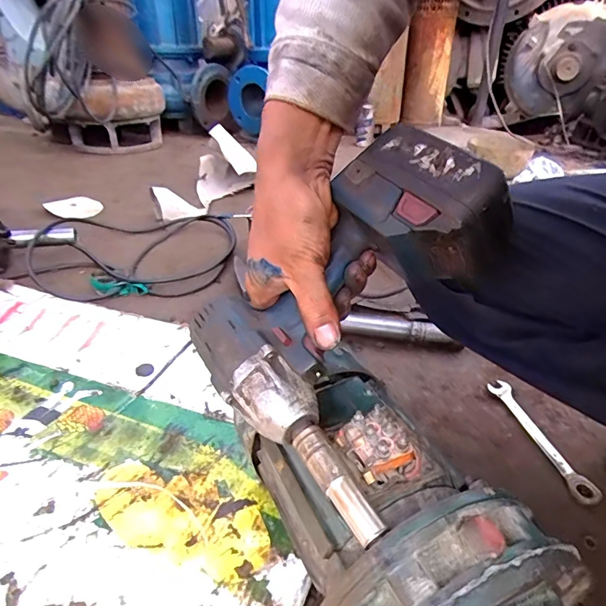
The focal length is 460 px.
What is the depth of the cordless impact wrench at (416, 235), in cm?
31.8
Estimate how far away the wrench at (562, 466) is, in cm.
53.0
